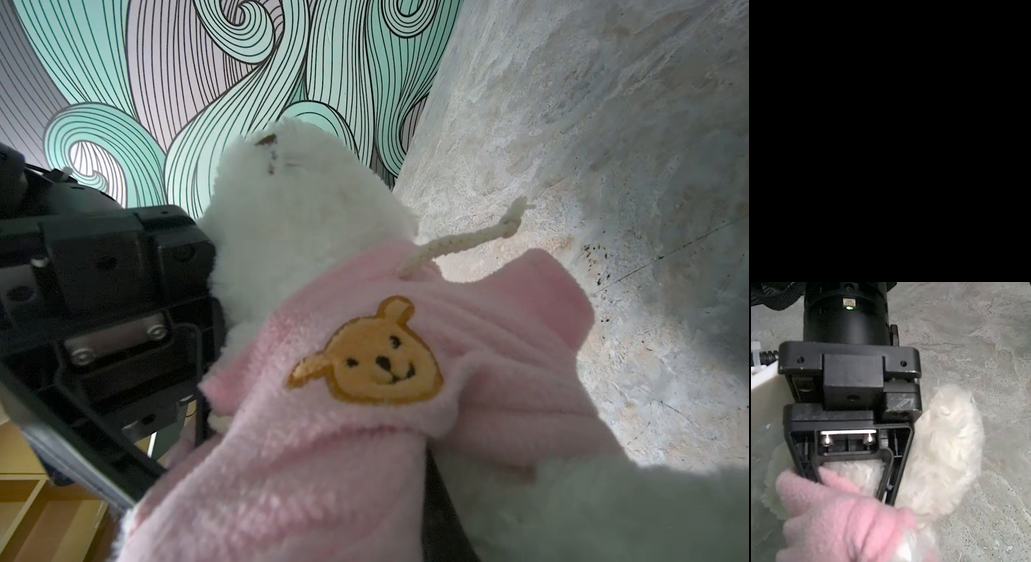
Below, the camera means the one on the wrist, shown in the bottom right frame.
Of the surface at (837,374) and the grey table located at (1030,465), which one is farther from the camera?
the grey table located at (1030,465)
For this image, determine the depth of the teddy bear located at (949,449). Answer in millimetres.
about 137 millimetres
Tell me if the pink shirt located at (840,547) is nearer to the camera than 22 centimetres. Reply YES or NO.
YES
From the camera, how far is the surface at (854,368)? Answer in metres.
about 0.115 metres
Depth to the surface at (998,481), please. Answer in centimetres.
about 31.3 centimetres
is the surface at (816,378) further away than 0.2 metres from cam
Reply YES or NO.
NO
